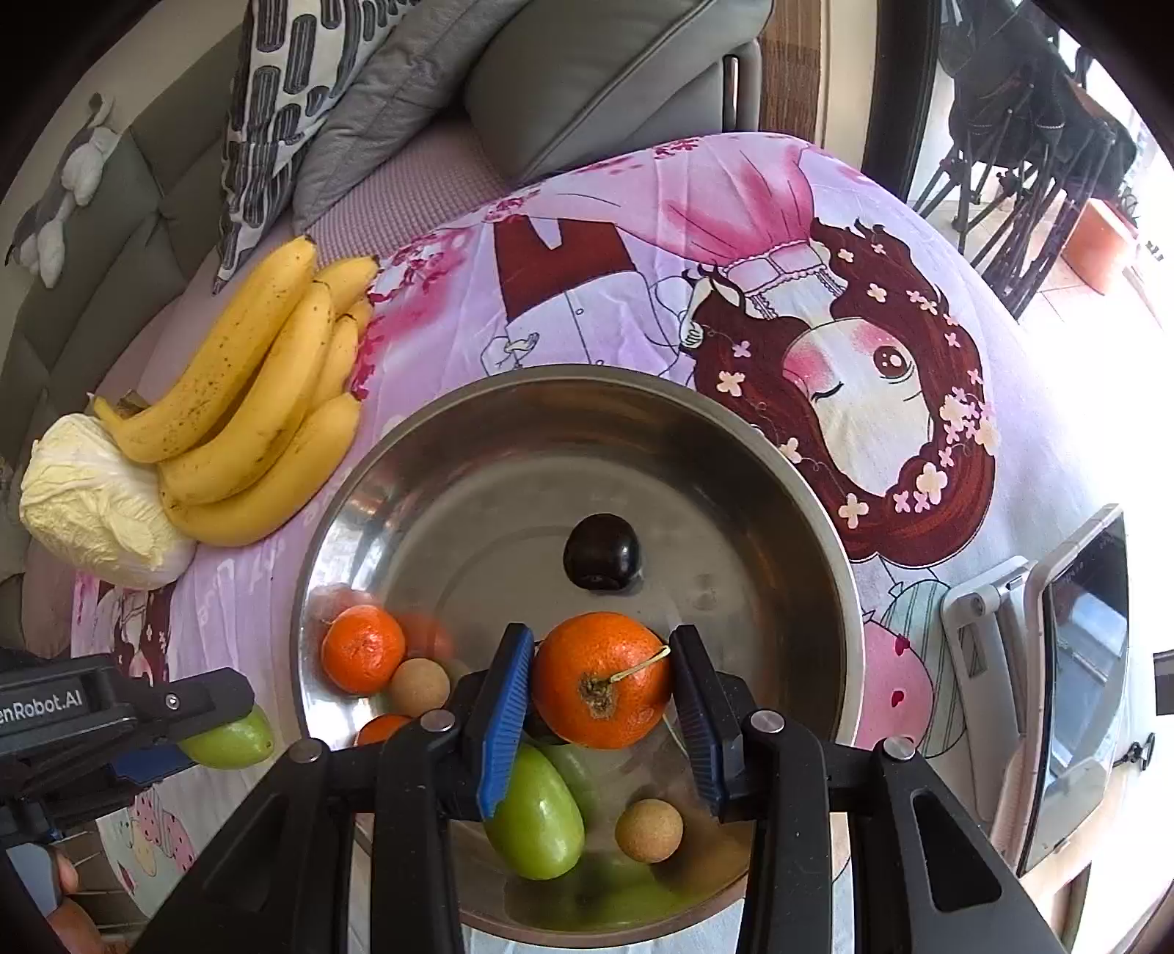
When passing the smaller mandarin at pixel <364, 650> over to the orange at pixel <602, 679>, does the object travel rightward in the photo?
yes
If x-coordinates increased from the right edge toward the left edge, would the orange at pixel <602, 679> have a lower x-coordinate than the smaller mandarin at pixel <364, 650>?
yes
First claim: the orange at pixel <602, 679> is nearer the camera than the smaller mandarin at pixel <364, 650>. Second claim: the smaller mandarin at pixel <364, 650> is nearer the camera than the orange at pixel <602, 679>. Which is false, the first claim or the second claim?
the second claim
